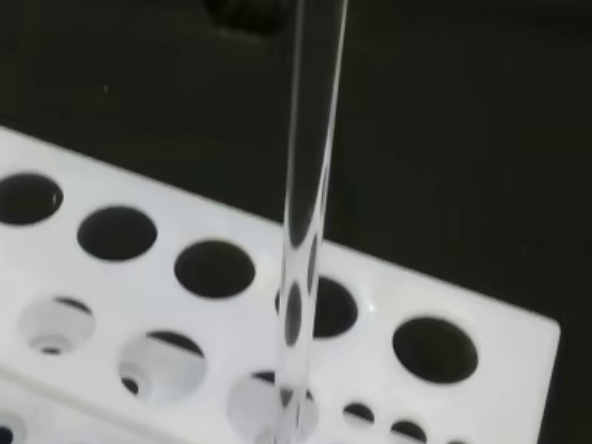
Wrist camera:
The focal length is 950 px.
Where in the image do you see the rack, and how far from the camera (in inches)? It may not be in the frame, in which case answer "NOT_FOUND".
Answer:
(x=114, y=359), 8.9 in
Is the camera more than 22 in away from the surface at (x=229, y=359)? Write 1 for yes and 0 for no.
Answer:
0
